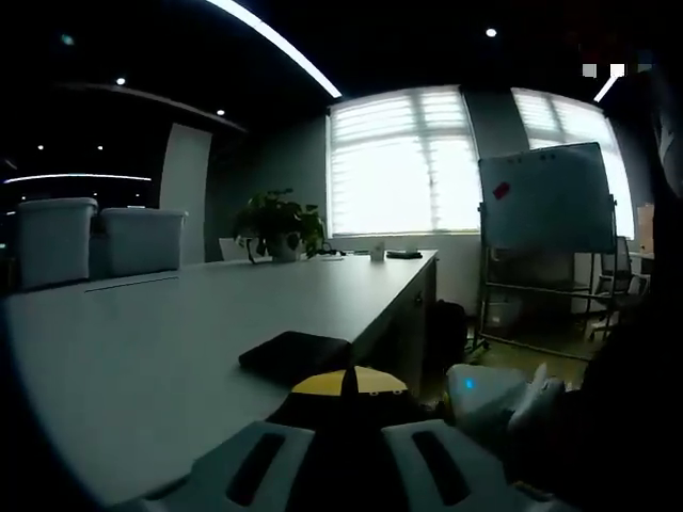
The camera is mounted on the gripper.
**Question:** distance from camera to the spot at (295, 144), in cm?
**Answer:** It's 269.2 centimetres away.

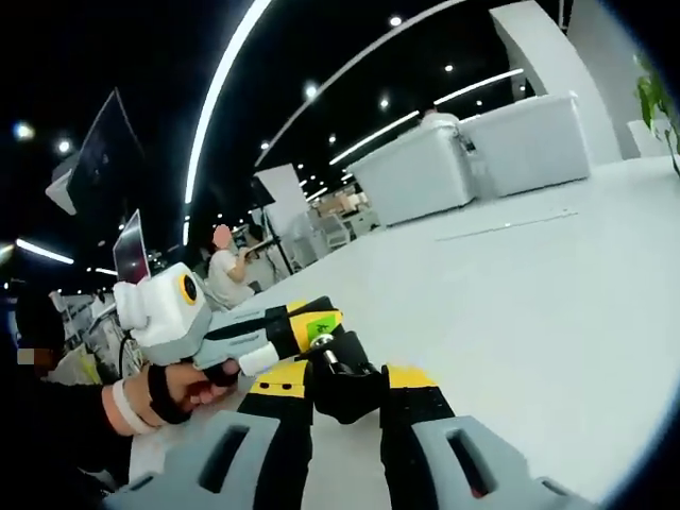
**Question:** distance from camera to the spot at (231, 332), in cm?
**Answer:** It's 17.4 centimetres away.

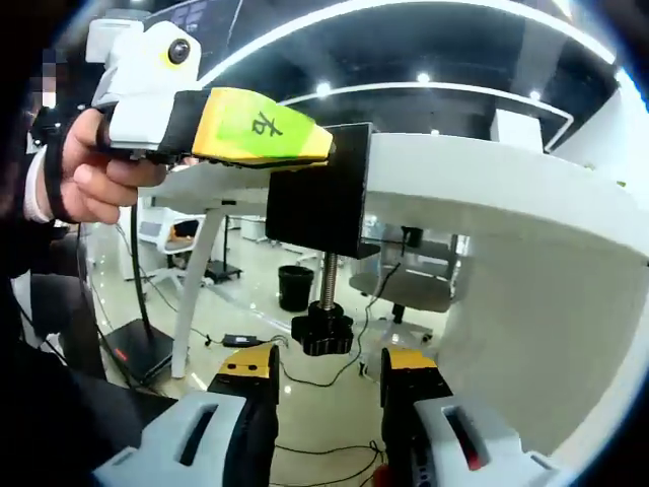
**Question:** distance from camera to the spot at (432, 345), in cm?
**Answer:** It's 111.0 centimetres away.

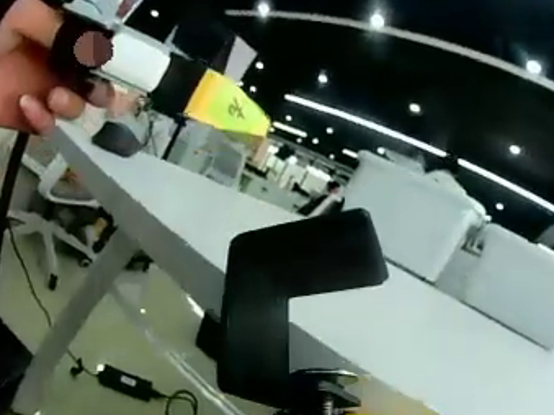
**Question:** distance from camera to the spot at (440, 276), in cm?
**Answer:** It's 97.8 centimetres away.

